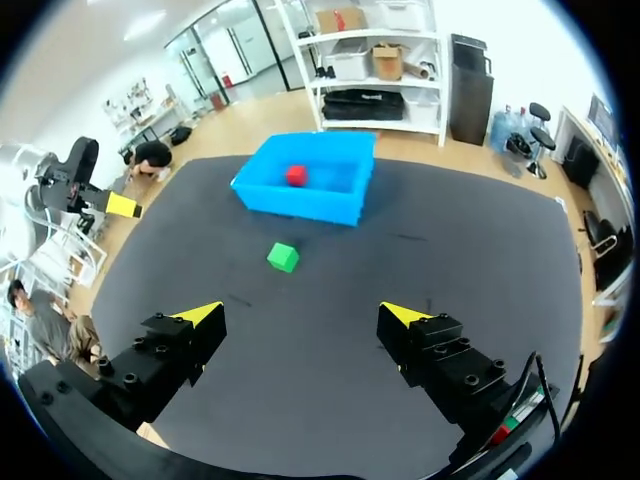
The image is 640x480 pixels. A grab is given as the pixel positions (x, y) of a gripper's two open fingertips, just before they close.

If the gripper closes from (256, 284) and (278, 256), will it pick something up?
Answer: No

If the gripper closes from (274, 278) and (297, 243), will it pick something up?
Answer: Yes

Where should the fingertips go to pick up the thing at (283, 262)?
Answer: [[260, 266], [310, 253]]

